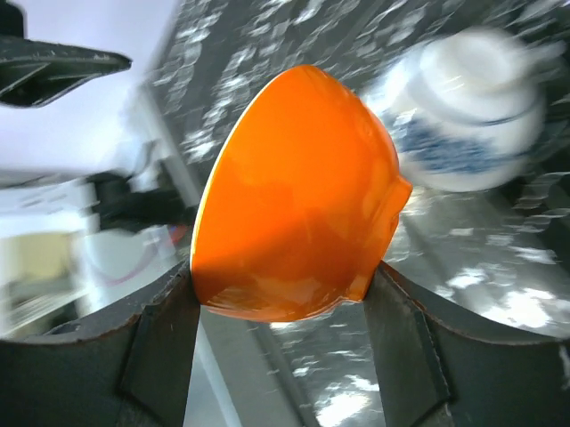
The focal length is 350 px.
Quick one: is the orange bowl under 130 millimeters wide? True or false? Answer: True
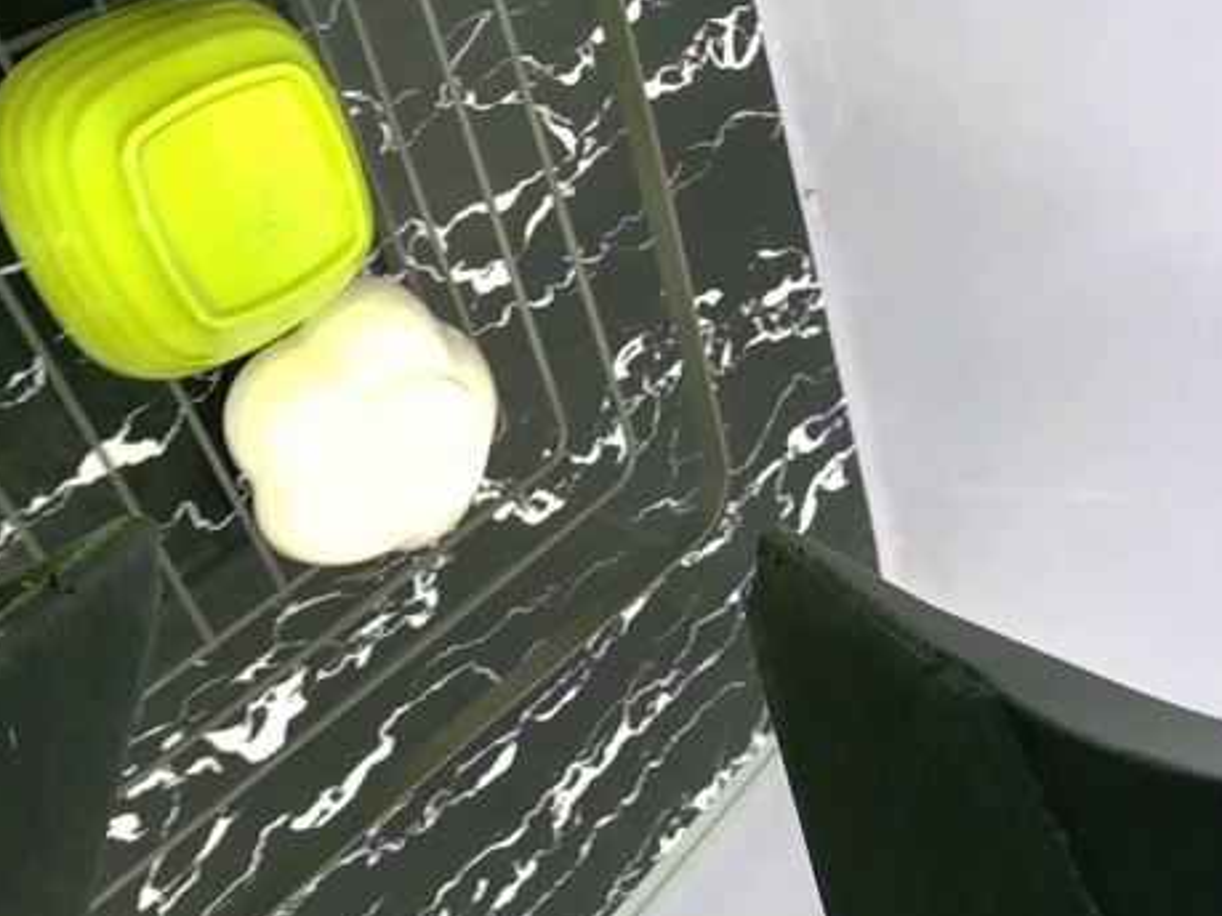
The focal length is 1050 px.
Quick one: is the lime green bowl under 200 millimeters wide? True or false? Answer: True
